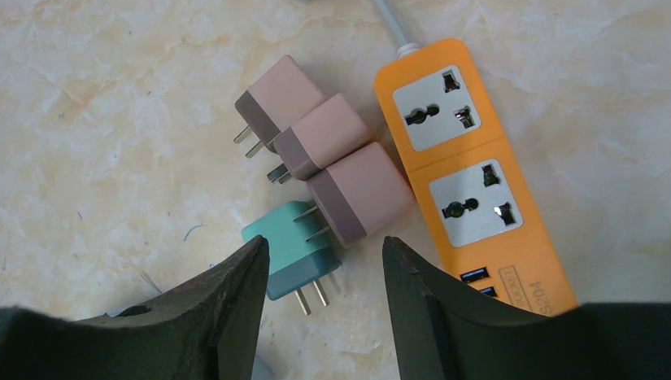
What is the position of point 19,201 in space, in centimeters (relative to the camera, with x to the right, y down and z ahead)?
(-26.2, 0.9, 29.0)

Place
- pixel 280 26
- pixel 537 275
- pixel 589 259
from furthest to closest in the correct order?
pixel 280 26
pixel 589 259
pixel 537 275

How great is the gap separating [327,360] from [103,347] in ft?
0.62

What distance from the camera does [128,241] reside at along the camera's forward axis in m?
0.26

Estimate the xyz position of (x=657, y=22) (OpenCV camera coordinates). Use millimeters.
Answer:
(161, -84, 174)

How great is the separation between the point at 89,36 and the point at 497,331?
13.61 inches

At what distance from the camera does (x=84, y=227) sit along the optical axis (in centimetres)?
27.0

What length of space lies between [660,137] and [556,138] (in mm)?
46

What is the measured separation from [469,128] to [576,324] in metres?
0.14

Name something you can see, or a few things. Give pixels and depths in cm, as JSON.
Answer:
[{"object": "teal plug", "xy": [295, 251], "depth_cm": 19.1}, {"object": "orange power strip", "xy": [472, 182], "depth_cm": 16.5}]

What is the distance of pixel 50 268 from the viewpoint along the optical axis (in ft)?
0.91

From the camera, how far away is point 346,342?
0.687 ft

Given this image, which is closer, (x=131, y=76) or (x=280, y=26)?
(x=280, y=26)

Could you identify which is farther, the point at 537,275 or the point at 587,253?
the point at 587,253

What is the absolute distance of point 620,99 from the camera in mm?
177

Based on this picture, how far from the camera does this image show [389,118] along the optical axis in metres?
0.18

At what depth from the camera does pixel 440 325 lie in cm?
7.3

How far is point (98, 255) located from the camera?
0.27 metres
